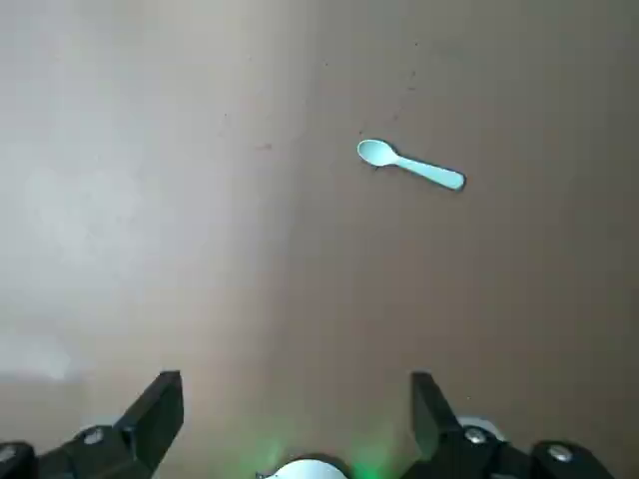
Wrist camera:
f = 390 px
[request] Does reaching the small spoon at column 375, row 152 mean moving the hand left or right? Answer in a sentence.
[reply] That's right.
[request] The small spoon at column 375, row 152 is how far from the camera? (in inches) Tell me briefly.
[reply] Somewhere near 21.1 inches.
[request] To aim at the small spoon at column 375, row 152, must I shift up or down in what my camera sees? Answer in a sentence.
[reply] I'd say up.
